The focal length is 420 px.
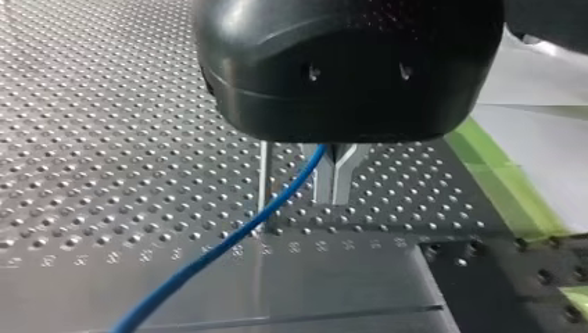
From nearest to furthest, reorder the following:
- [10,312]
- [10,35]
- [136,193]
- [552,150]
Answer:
[10,312] → [136,193] → [552,150] → [10,35]

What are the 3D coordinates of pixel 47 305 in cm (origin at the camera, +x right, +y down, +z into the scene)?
(-14.6, 7.4, 24.6)

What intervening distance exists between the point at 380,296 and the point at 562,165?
0.857ft

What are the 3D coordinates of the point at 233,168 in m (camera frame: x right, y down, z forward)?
(-0.056, -0.009, 0.360)

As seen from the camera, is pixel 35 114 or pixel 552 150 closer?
pixel 35 114

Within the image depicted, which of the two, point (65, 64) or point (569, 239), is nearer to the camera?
point (569, 239)

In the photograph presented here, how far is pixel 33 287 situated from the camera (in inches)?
10.00

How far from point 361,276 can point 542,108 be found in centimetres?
37.1

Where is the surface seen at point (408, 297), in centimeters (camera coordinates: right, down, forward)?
(7.1, 7.7, 27.5)

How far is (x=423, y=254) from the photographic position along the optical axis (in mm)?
298

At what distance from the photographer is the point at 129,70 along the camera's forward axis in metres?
0.481

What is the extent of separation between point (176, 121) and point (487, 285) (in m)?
0.302

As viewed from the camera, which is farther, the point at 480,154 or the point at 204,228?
the point at 480,154

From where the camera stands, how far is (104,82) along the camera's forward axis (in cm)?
45.0

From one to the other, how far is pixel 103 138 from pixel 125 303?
0.589 ft

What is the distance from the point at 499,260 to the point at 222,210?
207 mm

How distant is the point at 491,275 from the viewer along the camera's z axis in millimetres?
292

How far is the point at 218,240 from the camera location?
295mm

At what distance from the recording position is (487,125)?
18.03 inches

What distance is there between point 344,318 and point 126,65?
38.6 centimetres

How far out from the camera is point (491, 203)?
356 mm

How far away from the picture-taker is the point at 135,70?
479 millimetres

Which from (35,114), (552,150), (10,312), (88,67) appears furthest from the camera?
(88,67)
